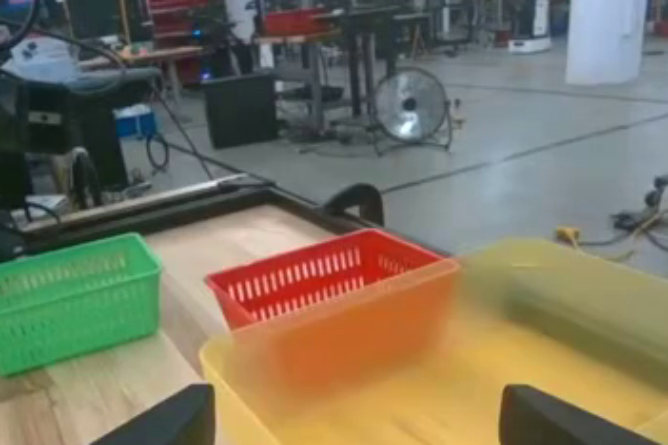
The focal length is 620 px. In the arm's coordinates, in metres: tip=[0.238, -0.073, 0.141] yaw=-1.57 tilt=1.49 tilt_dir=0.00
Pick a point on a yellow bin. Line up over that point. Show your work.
Yellow bin: at (423, 430)
Where the gripper would land: below the picture
Offset right in the picture ≈ 0.051 m
Offset up in the picture ≈ 0.204 m
Picture right, in the arm's axes = (cos(yaw), sin(yaw)) = (cos(-1.57), sin(-1.57)) = (0.001, -1.000)
Picture up, in the arm's axes = (-sin(yaw), cos(yaw)) = (1.000, 0.001)
Move = offset right × picture right + offset up × picture up = 0.051 × (0.001, -1.000) + 0.204 × (1.000, 0.001) = (0.204, -0.051) m
Goal = tip + move = (0.238, -0.073) + (0.204, -0.051) = (0.442, -0.124) m
Length of the move = √(0.204² + (-0.051)²) = 0.210 m
Lined up before the move (within 0.02 m)? 0.210 ≥ 0.02, so no
